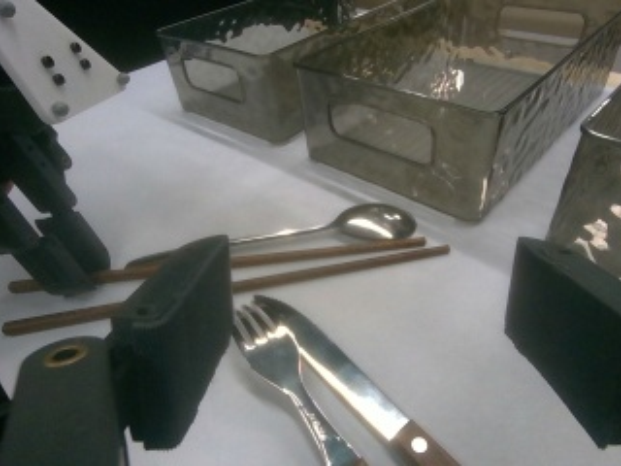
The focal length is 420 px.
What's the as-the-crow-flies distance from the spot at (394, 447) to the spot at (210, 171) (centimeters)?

25.4

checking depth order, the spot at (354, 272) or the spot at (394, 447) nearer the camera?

spot at (394, 447)

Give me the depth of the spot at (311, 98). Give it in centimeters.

30.1

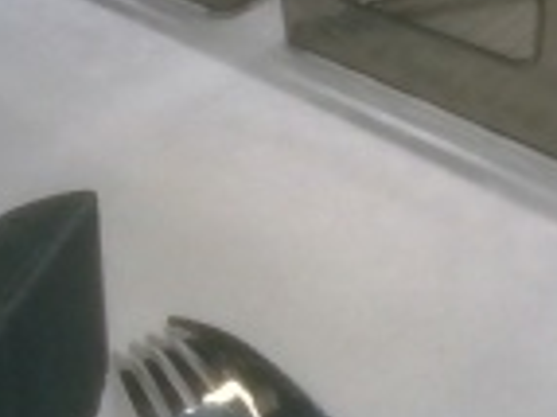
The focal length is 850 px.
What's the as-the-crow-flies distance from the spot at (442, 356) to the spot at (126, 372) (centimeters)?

8.1

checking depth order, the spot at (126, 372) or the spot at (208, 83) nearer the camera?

spot at (126, 372)

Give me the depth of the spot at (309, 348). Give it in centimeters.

22.9

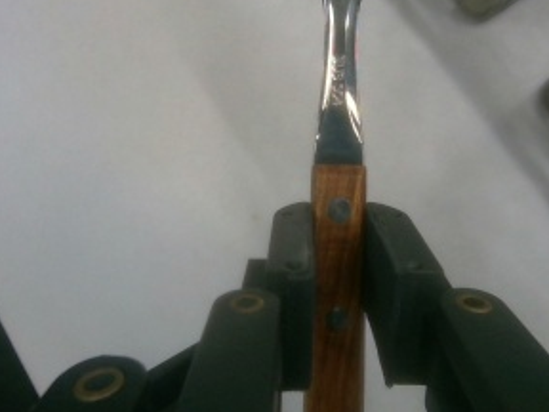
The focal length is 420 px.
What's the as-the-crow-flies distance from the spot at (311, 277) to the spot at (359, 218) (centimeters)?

2.2

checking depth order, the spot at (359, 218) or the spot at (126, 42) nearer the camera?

spot at (359, 218)

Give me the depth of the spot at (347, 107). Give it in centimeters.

8.6

